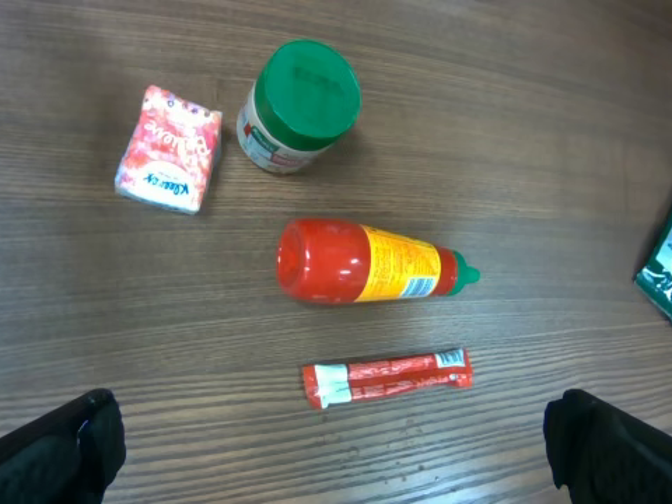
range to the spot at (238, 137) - 34.4 cm
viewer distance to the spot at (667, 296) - 52.0 cm
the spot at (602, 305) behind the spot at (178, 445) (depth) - 18.6 cm
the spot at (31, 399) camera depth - 27.7 cm
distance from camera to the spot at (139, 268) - 31.1 cm
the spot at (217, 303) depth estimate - 32.8 cm
